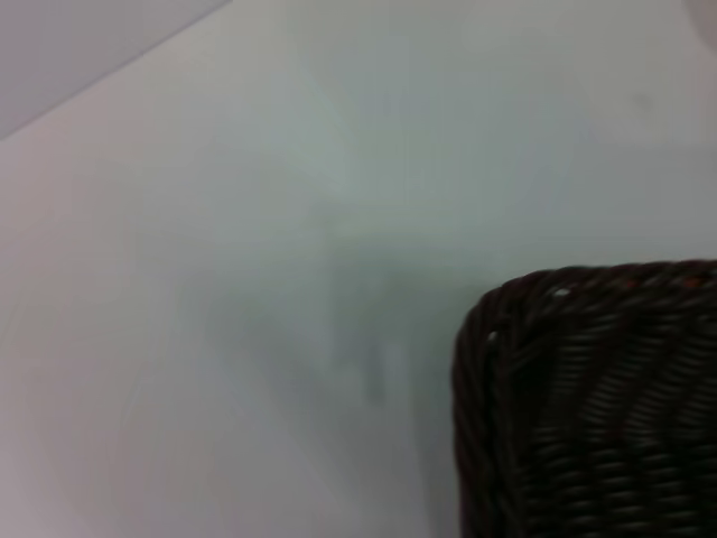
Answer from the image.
Measured from the camera, the point at <320, 271> is 31.4 centimeters away.
The depth at the point at <368, 376> is 29.5 centimeters.
The point at <687, 480> is at a depth of 29.0 centimeters.
